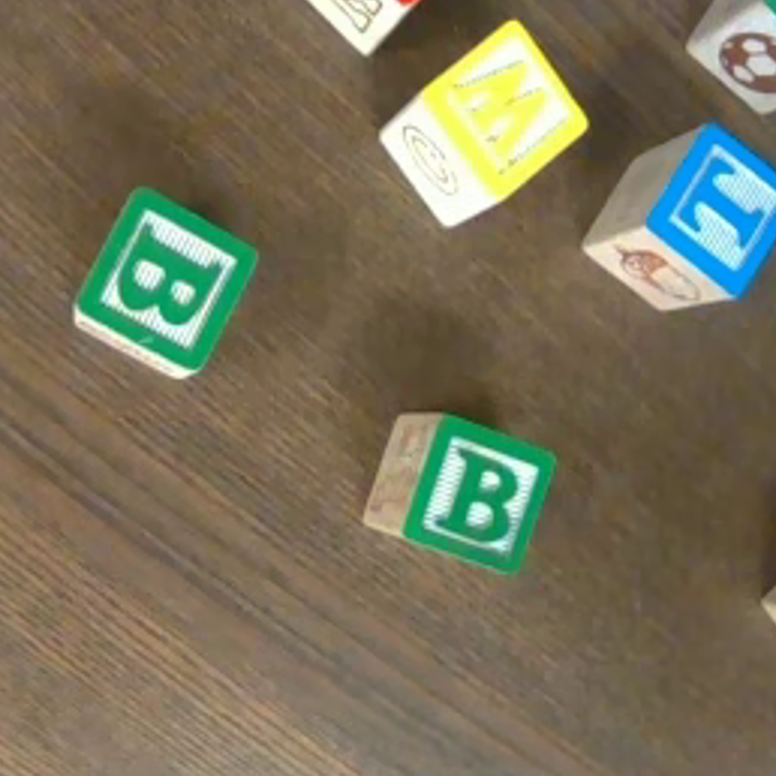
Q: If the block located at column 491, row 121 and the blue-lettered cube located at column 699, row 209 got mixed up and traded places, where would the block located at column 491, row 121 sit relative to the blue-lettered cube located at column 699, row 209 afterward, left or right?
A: right
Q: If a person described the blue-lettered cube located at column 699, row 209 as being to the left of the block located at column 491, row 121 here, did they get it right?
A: no
